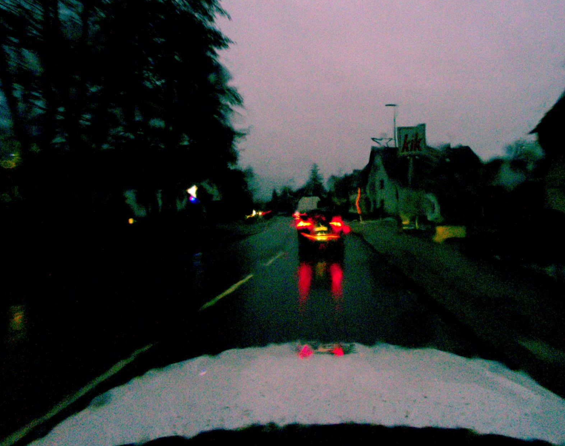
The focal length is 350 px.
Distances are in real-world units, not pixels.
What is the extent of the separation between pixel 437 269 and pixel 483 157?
3504 centimetres

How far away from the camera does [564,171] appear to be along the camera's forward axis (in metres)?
10.9

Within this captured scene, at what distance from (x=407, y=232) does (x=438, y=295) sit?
610 inches

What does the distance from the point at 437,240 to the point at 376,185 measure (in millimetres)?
39664

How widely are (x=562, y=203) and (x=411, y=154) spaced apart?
1038 centimetres

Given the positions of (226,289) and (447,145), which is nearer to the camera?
(226,289)

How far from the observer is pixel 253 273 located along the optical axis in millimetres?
8596

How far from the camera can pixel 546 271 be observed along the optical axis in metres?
6.62

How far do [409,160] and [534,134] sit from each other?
366 inches

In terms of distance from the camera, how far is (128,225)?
25.3m

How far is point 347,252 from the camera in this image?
1252 centimetres

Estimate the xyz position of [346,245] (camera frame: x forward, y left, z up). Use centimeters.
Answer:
(1268, -238, -84)

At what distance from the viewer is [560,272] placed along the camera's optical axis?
6.51 meters

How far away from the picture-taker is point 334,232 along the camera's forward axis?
12.8 m

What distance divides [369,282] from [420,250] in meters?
4.98

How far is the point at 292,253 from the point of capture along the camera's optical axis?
12.7 meters

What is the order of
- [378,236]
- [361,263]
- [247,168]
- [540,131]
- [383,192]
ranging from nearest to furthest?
[361,263]
[540,131]
[378,236]
[247,168]
[383,192]

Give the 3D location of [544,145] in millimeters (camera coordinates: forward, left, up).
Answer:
(11203, -9209, 2680)

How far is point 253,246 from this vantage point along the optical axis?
50.1 feet

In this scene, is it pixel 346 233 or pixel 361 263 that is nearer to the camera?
pixel 361 263

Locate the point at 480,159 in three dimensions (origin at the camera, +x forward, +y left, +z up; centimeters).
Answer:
(3629, -2204, 695)

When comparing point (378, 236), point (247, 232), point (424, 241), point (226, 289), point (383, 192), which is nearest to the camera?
point (226, 289)

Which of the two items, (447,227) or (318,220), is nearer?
(318,220)
